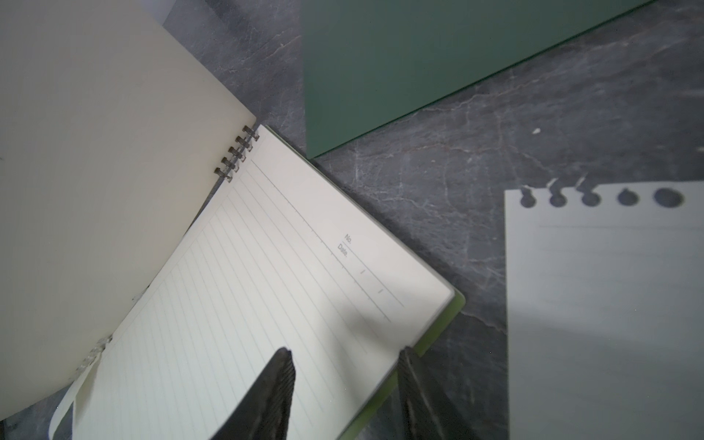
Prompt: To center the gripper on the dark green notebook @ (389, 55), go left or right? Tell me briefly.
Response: I'd say right.

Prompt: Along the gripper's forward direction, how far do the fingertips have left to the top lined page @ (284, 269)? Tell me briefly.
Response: 5.3 centimetres or so.

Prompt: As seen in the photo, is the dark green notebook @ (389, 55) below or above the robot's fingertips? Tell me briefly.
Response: The dark green notebook @ (389, 55) appears above the robot's fingertips in the photo.

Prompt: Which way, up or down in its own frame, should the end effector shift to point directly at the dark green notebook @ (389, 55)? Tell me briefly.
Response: Move up.

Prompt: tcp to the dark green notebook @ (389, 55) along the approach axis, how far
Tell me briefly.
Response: Around 12.8 centimetres forward.

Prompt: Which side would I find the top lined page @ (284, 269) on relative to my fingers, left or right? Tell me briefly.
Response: Going by the photo, left.

